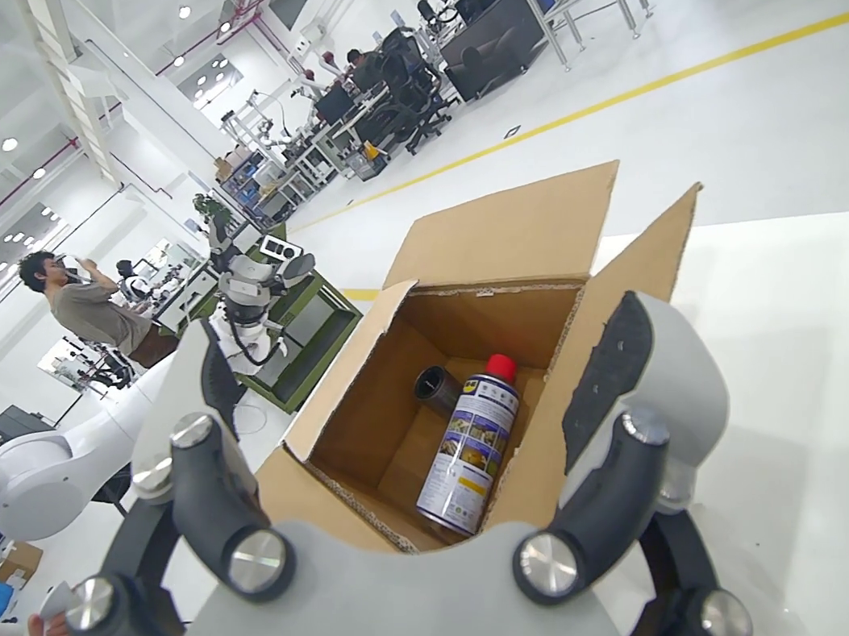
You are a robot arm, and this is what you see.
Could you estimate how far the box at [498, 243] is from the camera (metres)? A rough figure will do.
Roughly 0.39 m.
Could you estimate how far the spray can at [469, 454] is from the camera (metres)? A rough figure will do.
Roughly 0.39 m.
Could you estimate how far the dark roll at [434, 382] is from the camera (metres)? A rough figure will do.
Roughly 0.49 m.
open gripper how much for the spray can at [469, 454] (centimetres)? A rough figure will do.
Roughly 7 cm.
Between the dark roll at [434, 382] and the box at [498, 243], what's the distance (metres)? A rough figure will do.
Roughly 0.20 m.
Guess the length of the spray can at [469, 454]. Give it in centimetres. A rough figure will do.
Roughly 19 cm.
